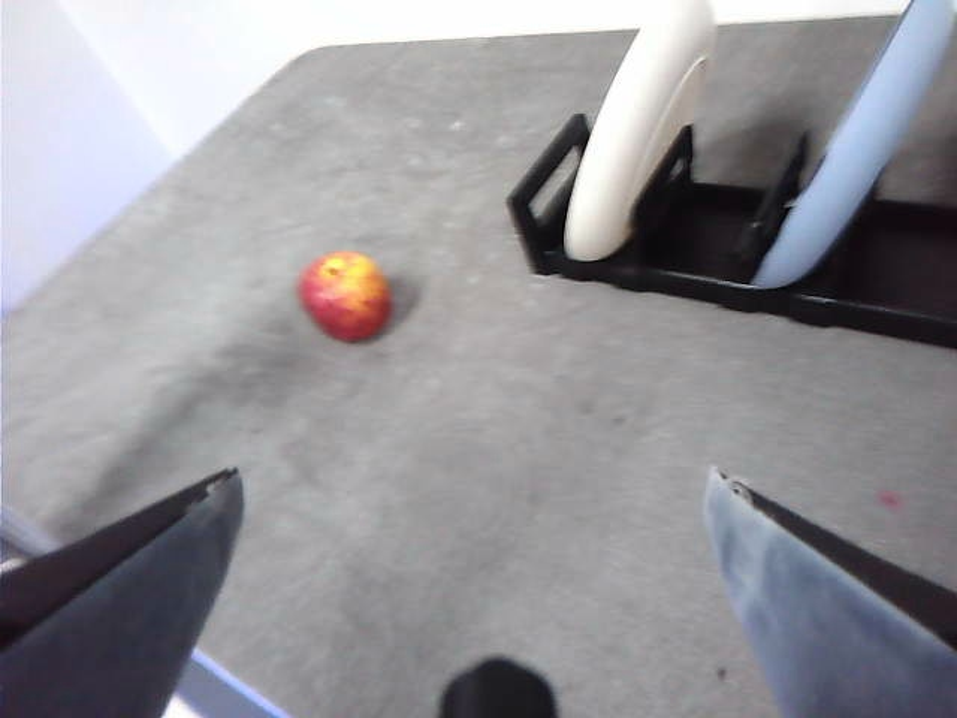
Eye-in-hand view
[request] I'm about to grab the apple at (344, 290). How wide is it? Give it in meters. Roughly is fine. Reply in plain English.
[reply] A gripper closing on the apple at (344, 290) needs an opening of about 0.07 m.
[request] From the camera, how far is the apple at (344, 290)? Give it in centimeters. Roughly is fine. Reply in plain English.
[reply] Along the camera's viewing axis, the apple at (344, 290) is 54 cm out.
